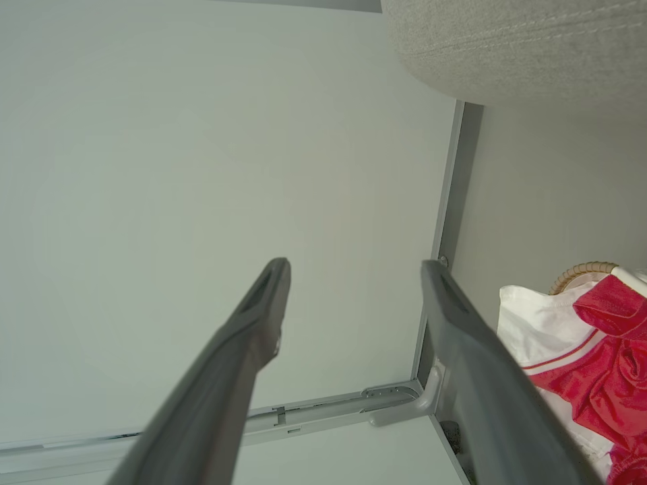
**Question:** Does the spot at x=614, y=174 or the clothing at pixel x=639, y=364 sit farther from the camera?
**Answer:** It would be the spot at x=614, y=174.

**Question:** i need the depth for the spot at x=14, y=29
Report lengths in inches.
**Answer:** The spot at x=14, y=29 sits about 20.1 inches away.

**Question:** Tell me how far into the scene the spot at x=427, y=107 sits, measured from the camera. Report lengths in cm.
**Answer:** Depth: 65.4 centimeters.

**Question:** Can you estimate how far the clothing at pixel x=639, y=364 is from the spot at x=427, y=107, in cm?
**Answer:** Around 54.1 centimeters, point to point.

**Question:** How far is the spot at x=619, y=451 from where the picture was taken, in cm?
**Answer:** Around 33.7 centimeters.

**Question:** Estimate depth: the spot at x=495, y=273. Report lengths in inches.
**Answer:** 27.5 inches from the camera.

